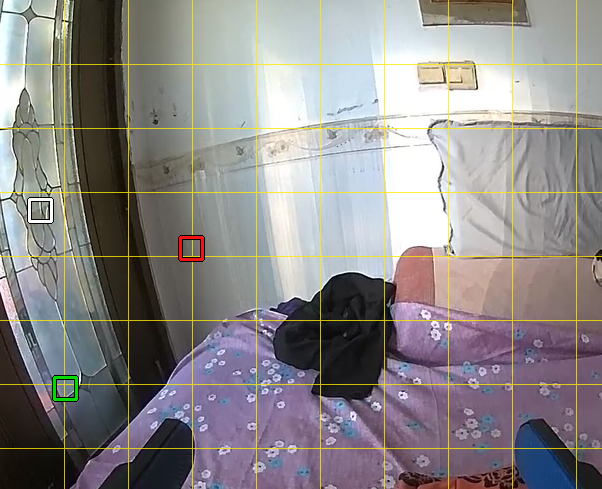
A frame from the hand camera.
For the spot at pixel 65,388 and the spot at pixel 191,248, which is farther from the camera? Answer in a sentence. Between the spot at pixel 65,388 and the spot at pixel 191,248, the object deeper in the scene is the spot at pixel 191,248.
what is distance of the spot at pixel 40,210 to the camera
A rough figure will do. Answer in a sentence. From the viewpoint of this photo, the spot at pixel 40,210 is 881 millimetres away.
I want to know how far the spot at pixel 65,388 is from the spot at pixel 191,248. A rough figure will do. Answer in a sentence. The spot at pixel 65,388 and the spot at pixel 191,248 sit about 644 millimetres from each other.
